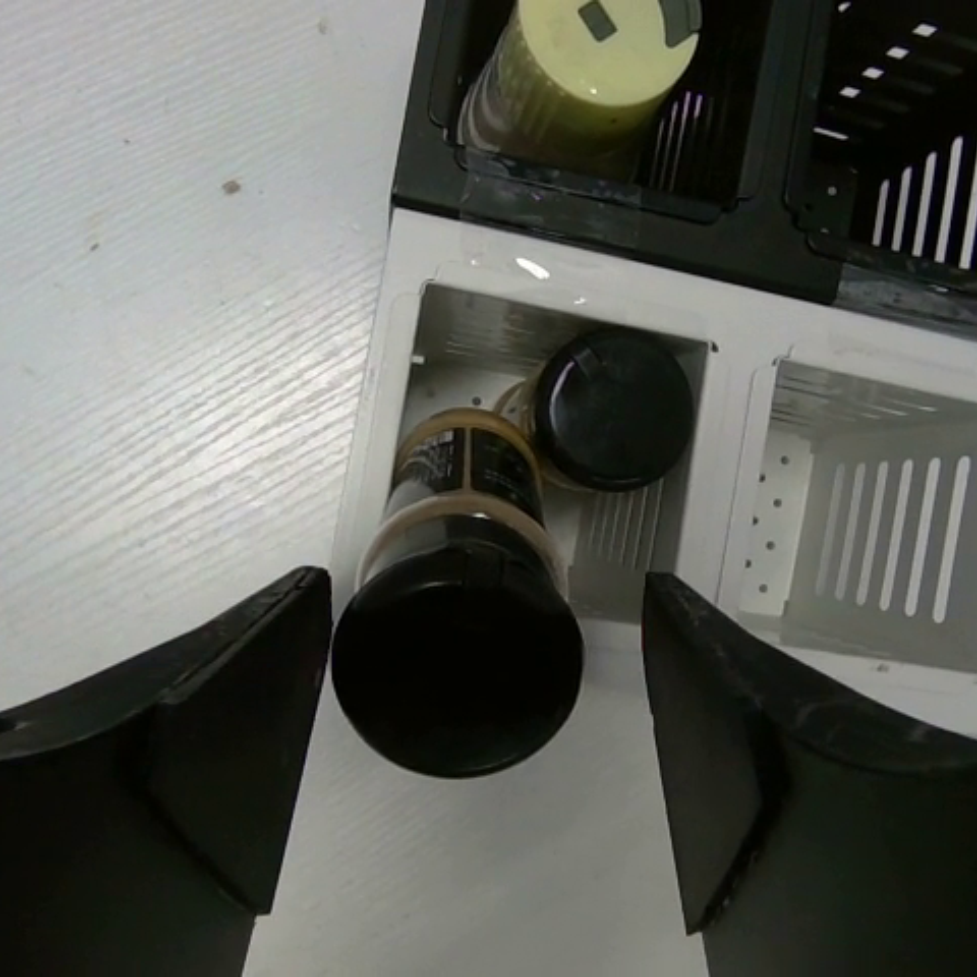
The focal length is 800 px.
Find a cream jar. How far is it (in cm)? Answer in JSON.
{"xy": [589, 49], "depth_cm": 19.5}
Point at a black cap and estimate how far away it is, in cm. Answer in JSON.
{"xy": [461, 642], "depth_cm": 12.3}
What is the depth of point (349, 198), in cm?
31.5
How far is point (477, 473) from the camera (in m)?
0.17
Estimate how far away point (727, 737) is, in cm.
8.8
